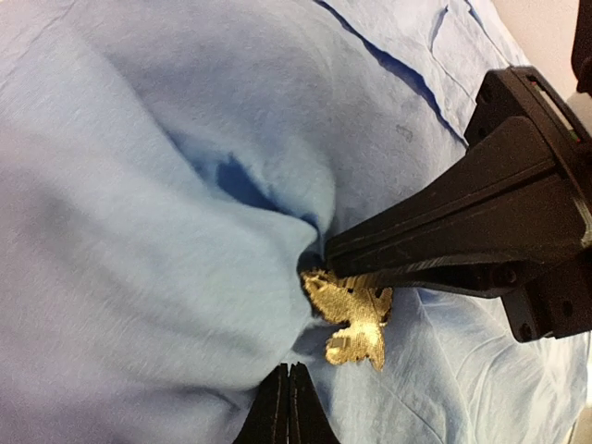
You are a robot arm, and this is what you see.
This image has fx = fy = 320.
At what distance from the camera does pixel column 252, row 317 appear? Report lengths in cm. 8.6 cm
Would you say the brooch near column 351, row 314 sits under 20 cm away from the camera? yes
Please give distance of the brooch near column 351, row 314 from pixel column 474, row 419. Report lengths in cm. 13.7 cm
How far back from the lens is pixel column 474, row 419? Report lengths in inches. 5.6 in
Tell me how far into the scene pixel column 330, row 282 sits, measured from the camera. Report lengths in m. 0.103 m
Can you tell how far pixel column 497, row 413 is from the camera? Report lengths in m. 0.155 m
